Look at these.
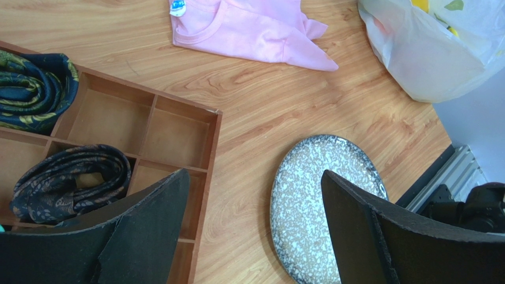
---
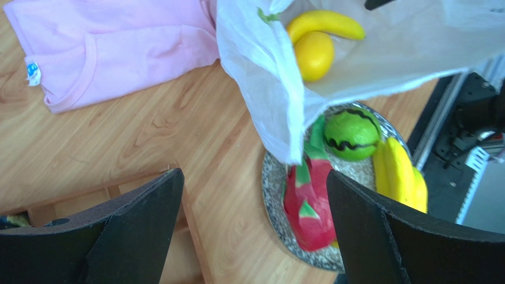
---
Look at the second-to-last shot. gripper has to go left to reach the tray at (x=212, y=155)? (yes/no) Yes
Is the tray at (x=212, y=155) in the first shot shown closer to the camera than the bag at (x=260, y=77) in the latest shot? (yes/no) No
